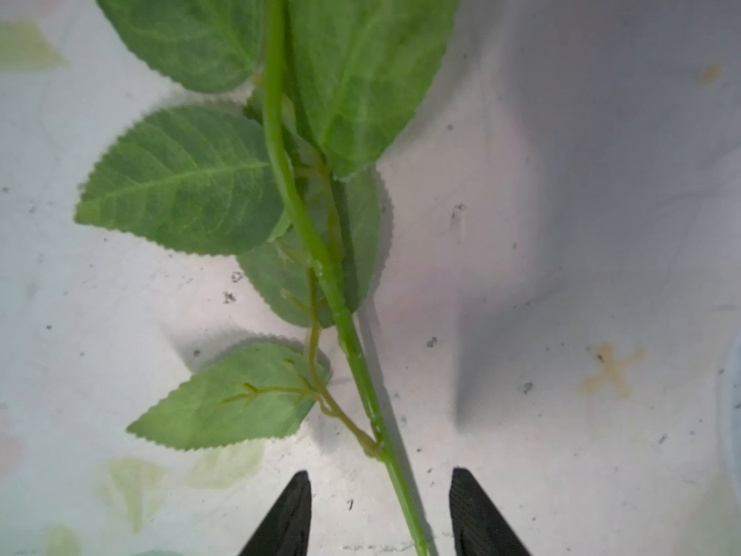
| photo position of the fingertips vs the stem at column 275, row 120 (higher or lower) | lower |
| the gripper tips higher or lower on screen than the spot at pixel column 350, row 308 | lower |
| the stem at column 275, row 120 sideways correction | left by 25 mm |
